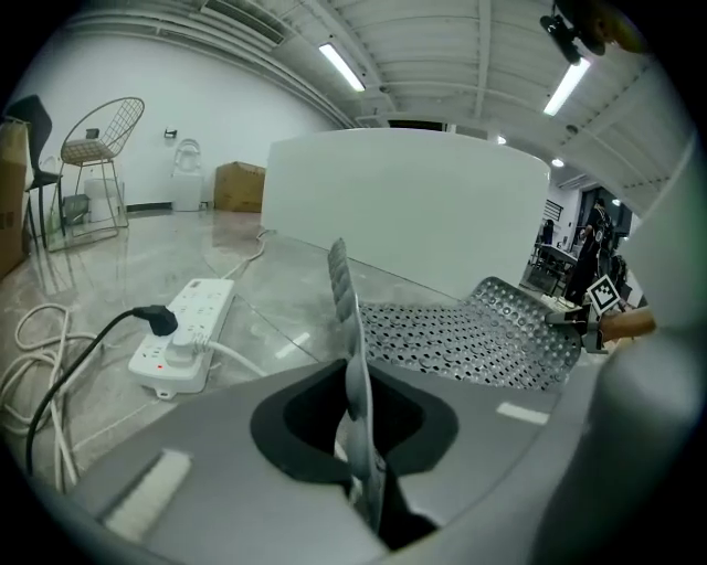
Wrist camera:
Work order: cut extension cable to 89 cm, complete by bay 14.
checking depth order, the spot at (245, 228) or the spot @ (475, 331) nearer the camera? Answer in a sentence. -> When the spot at (245, 228) and the spot @ (475, 331) are compared by distance to the camera, the closer is the spot @ (475, 331).
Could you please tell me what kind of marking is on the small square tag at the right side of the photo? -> A black-and-white blocky pattern
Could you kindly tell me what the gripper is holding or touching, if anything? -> It is gripping the edge of a grey object full of small holes.
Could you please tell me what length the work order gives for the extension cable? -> 89 cm
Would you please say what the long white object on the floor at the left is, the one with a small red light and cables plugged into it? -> It is a power strip.
